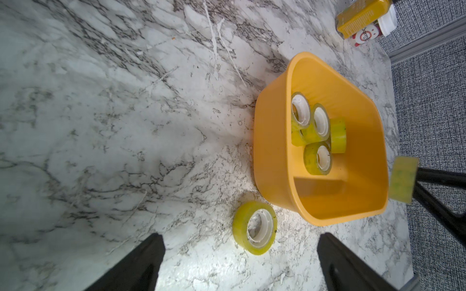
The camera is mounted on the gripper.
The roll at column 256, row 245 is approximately two inches in width.
